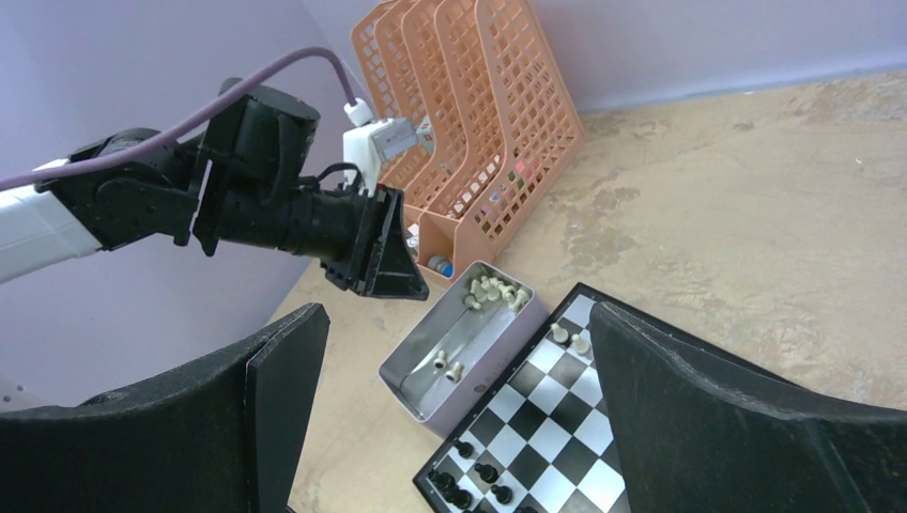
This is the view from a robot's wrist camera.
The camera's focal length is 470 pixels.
Operator: Sideways move to line up with the board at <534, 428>, please.
Robot: Right 7.1 centimetres.
Operator: Checking alignment with the toppled white pawn at <578, 339>: does the arm go left or right?
Robot: Right.
